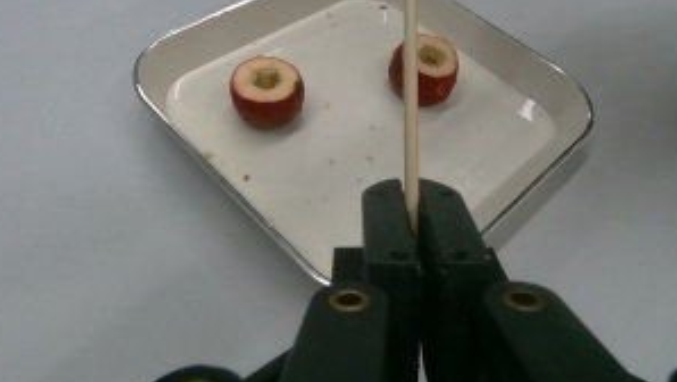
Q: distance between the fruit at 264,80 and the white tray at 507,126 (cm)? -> 10.8 cm.
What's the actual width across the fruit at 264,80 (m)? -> 0.028 m.
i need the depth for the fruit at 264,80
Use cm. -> 20.2 cm.
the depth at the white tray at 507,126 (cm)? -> 22.0 cm.
